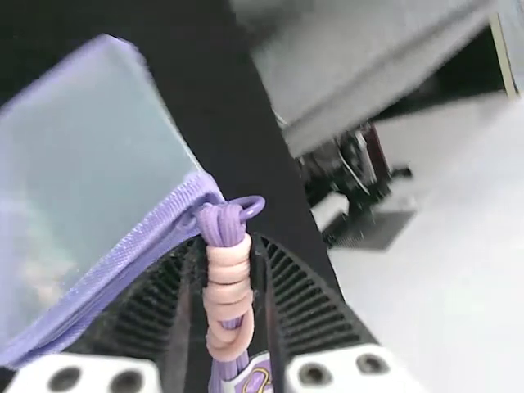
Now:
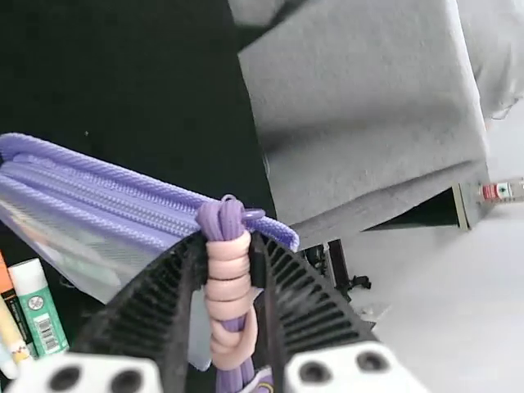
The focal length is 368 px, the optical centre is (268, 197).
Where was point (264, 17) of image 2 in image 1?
out of view
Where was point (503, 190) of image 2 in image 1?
out of view
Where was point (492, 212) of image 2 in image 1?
out of view
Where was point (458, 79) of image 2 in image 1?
out of view
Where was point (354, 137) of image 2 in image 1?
out of view
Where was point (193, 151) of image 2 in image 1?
[154, 46]
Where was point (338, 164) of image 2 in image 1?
[336, 36]
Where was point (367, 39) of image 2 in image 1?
out of view
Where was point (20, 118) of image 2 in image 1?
out of view
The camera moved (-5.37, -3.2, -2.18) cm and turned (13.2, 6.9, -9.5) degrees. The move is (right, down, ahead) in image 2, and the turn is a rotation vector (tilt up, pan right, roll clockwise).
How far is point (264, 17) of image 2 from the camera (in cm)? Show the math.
Match in image 1: out of view, so can't triangulate
Depth ≈ 52.3 cm
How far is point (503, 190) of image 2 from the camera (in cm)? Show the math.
Match in image 1: out of view, so can't triangulate
Depth ≈ 141.3 cm
